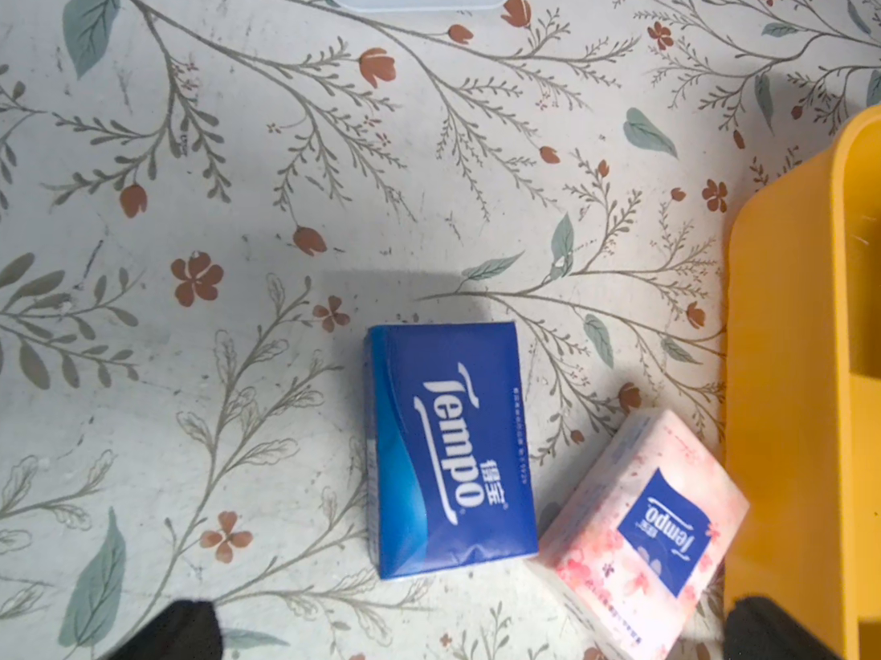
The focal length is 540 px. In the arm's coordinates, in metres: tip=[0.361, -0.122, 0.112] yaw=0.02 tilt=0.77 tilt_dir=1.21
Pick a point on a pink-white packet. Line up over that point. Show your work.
Pink-white packet: pixel (642, 538)
Where the gripper would land: (380, 556)
Error right in the image ≈ 0.092 m
Error up in the image ≈ 0.001 m
Image right, in the arm's axes = (cos(yaw), sin(yaw)) = (cos(0.02), sin(0.02)) = (1.000, 0.020)
Image up, in the arm's axes = (-sin(yaw), cos(yaw)) = (-0.020, 1.000)
Move = error right × image right + error up × image up = 0.092 × (1.000, 0.020) + 0.001 × (-0.020, 1.000) = (0.092, 0.003) m
New position = tip + move = (0.361, -0.122) + (0.092, 0.003) = (0.453, -0.119) m
Distance to move = √(0.092² + 0.003²) = 0.092 m
Lined up before the move (within 0.02 m)? 0.092 ≥ 0.02, so no
